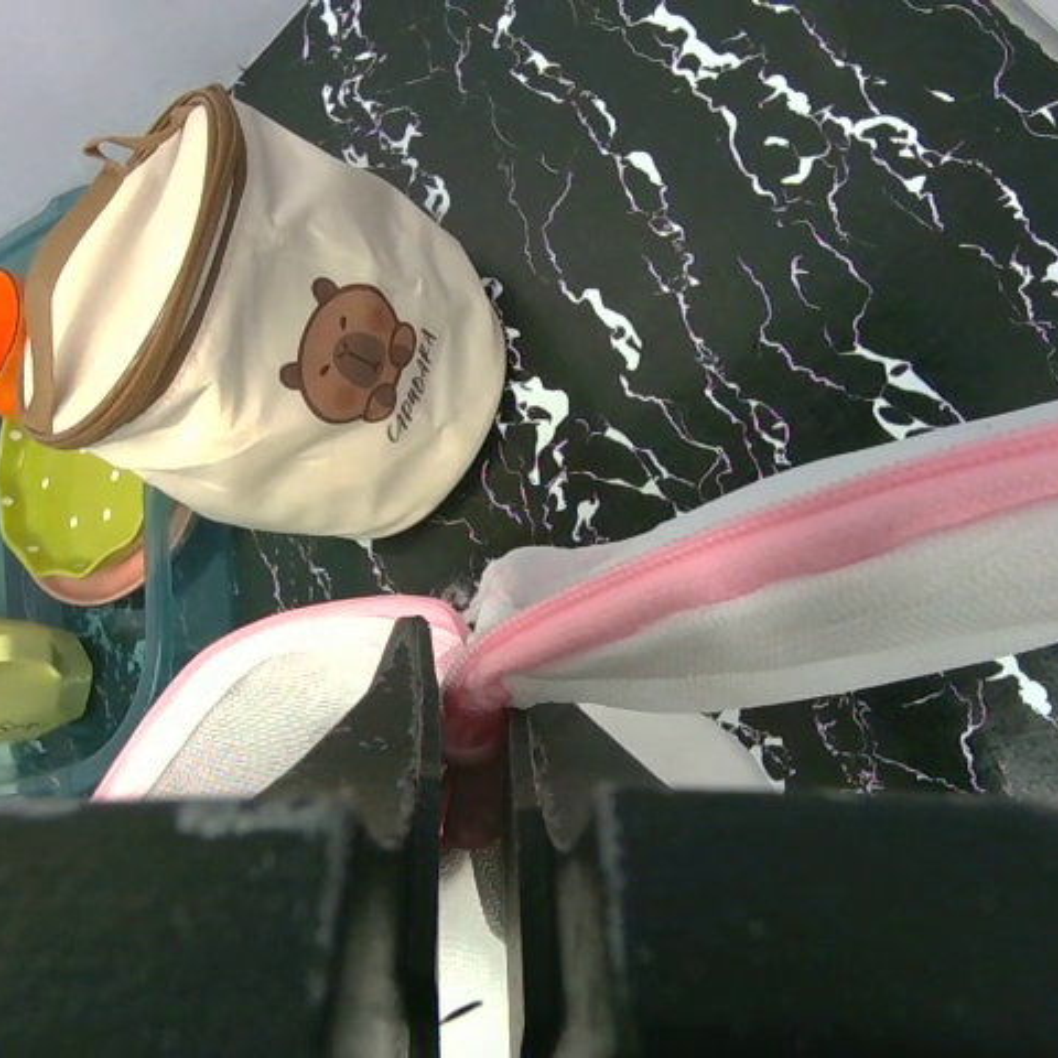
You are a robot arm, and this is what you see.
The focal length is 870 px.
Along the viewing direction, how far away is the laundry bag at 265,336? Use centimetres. Somewhere near 35.4 centimetres.
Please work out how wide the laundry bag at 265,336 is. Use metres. The laundry bag at 265,336: about 0.213 metres.
